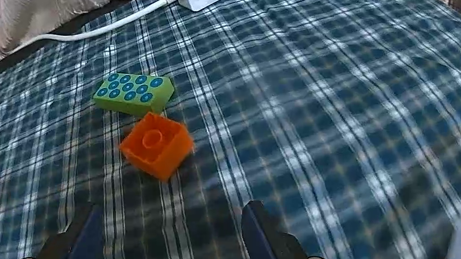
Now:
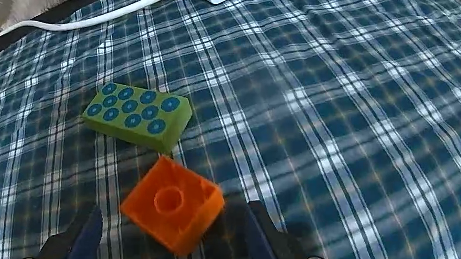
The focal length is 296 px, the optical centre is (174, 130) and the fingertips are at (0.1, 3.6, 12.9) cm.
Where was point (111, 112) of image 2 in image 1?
[114, 92]
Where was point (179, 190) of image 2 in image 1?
[159, 131]
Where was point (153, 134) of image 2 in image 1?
[144, 102]
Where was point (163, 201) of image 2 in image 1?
[148, 139]
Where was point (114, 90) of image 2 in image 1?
[116, 78]
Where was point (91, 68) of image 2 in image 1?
[99, 66]
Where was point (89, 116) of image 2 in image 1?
[98, 96]
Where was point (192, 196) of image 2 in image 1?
[168, 134]
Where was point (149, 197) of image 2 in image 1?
[139, 137]
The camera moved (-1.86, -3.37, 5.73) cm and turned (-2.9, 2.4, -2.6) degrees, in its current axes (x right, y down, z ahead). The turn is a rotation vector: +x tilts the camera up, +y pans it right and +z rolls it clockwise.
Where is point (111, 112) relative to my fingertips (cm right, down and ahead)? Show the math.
Match in image 1: (114, 92)
Lens distortion: small
With the camera's turn undone = (114, 92) rotated by (2.9, -2.4, 2.6) degrees = (103, 73)
Shift in y = 73 - 112 = -39 px
Pixels from centre = 73 - 130 = -57 px
Depth = (focal length * move down - pixels from centre * move ahead) / shift = (296 * (-3.37) - (-57) * 5.73) / (-39) = (-997.52 - (-326.61)) / (-39) = -670.91 / (-39) = 17.2 cm
Right of the camera = (x - centre x) * depth / focal length = (111 - 174) * 17.2 / 296 = -3.7 cm
Down from the camera = (y - centre y) * depth / focal length = (112 - 130) * 17.2 / 296 = -1.0 cm
Offset = (right, down, depth) - fingertips = (-3.7, -1.0, 17.2) - (0.1, 3.6, 12.9) = (-3.8, -4.6, 4.3) cm
If I closed now, would that point be between the fingertips? no
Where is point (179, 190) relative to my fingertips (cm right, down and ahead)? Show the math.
Match in image 1: (159, 131)
Lens distortion: small
With the camera's turn undone = (159, 131) rotated by (2.9, -2.4, 2.6) degrees = (147, 115)
Shift in y = 115 - 190 = -75 px
Pixels from centre = 115 - 130 = -15 px
Depth = (focal length * move down - pixels from centre * move ahead) / shift = (296 * (-3.37) - (-15) * 5.73) / (-75) = (-997.52 - (-85.95)) / (-75) = -911.57 / (-75) = 12.2 cm
Right of the camera = (x - centre x) * depth / focal length = (179 - 174) * 12.2 / 296 = 0.2 cm
Down from the camera = (y - centre y) * depth / focal length = (190 - 130) * 12.2 / 296 = 2.5 cm
Offset = (right, down, depth) - fingertips = (0.2, 2.5, 12.2) - (0.1, 3.6, 12.9) = (0.1, -1.1, -0.7) cm
If I closed now, would that point be between the fingertips? maybe
